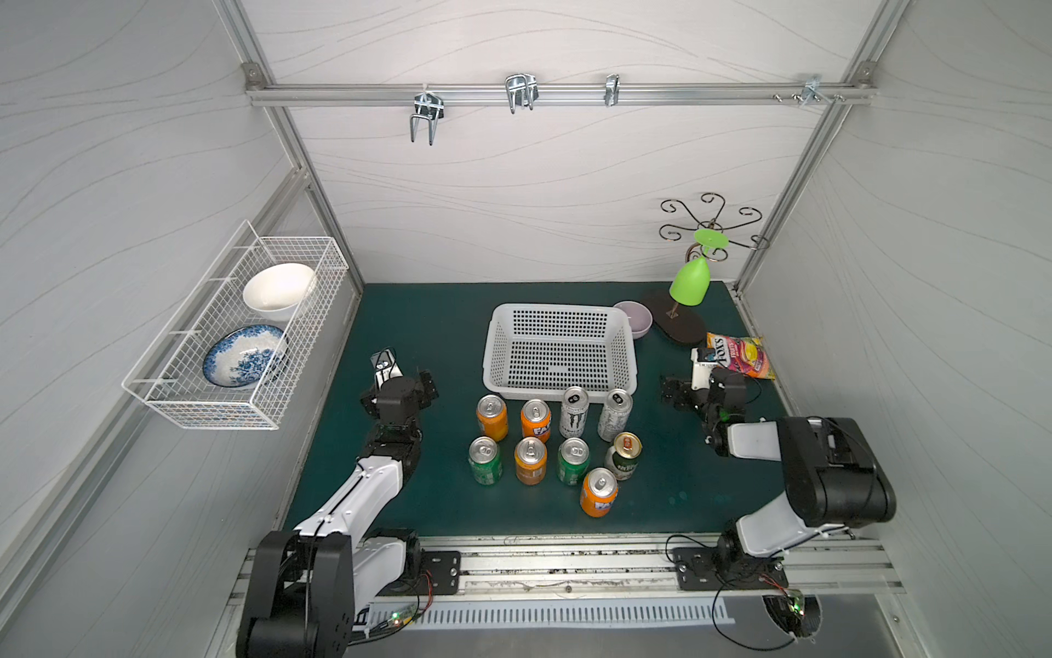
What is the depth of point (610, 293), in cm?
123.8
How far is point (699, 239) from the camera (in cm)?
89.4
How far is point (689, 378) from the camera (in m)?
0.879
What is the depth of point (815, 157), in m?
0.941
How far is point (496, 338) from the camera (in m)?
1.014
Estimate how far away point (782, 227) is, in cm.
109.2
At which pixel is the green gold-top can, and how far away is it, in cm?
(621, 457), 78.8 cm
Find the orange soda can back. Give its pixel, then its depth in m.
(531, 452), 0.788 m
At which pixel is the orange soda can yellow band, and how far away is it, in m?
(493, 415), 0.845 m
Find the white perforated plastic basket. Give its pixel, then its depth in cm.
(527, 343), 110.2 cm
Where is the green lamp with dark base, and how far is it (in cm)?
(684, 323), 114.0 cm
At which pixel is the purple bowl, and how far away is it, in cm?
(640, 316), 112.1 cm
